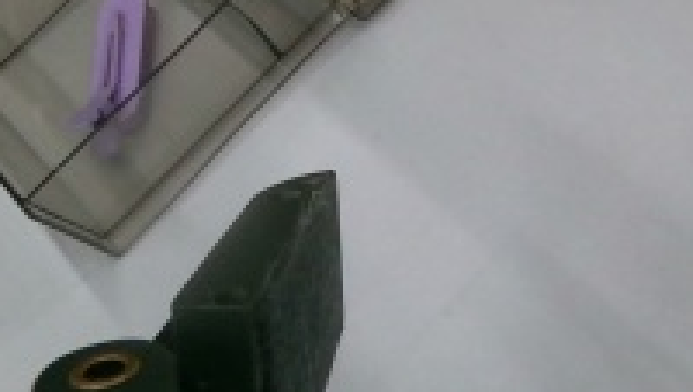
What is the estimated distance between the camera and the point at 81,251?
8.00 inches

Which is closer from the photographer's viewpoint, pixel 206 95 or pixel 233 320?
pixel 233 320

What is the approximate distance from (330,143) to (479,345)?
0.064 m

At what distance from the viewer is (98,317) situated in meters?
0.193

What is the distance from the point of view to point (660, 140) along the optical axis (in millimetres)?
163

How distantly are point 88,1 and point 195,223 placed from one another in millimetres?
86

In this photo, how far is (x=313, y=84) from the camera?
20.0cm

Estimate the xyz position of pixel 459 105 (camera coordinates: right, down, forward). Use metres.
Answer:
(0.028, -0.022, 0.183)

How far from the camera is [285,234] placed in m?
0.083

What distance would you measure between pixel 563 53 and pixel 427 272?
64mm

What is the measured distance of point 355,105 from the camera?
19.3 cm

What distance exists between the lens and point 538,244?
163 mm

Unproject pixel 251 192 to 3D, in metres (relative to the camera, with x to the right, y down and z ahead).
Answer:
(-0.023, -0.001, 0.193)

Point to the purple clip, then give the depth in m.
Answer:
[119,57], 0.219 m

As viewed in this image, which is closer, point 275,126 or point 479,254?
point 479,254

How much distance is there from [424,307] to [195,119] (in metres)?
0.076

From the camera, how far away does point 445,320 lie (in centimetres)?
16.4

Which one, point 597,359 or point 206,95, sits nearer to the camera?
point 597,359
